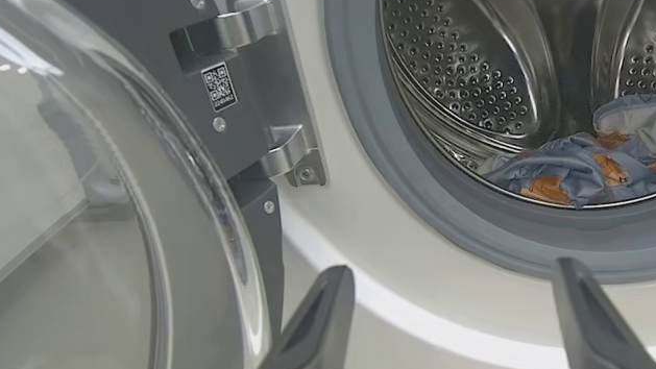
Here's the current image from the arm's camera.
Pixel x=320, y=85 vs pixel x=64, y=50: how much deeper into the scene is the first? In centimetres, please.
18.0 centimeters
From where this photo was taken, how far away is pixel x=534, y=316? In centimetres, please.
35.2 centimeters
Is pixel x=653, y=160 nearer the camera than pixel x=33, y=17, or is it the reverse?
Pixel x=33, y=17
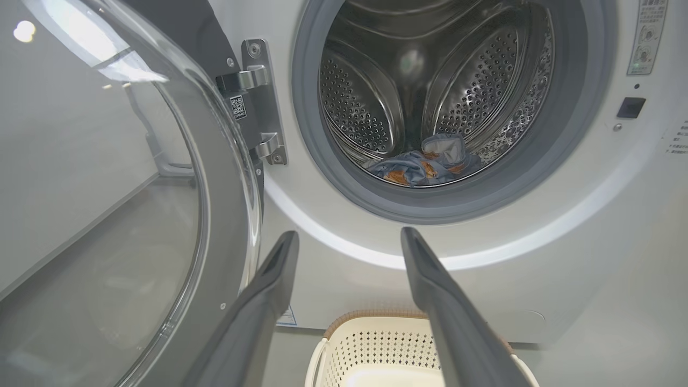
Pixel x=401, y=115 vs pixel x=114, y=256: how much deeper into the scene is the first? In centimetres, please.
46.0 centimeters
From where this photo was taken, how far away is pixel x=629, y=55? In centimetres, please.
23.9 centimeters
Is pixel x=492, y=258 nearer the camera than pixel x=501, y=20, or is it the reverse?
Pixel x=492, y=258
